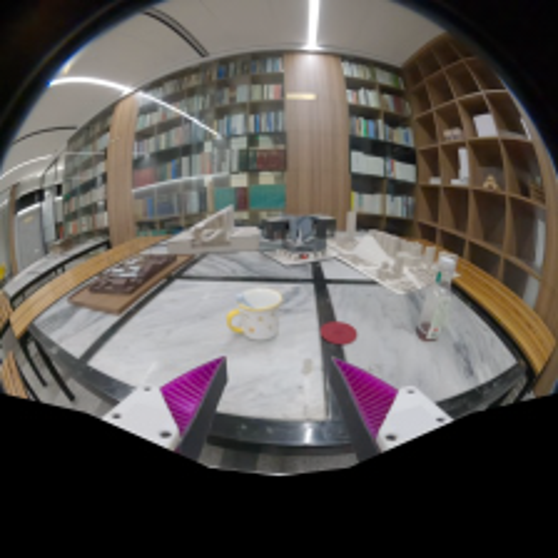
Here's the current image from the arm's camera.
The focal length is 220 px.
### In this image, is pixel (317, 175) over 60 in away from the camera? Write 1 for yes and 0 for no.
1

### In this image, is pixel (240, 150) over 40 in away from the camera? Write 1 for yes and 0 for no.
1

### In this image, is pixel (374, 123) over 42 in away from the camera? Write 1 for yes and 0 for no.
1

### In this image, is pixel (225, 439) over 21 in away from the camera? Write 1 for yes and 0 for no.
0

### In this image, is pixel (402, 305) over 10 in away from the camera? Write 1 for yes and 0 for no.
1

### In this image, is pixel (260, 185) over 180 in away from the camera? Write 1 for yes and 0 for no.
0

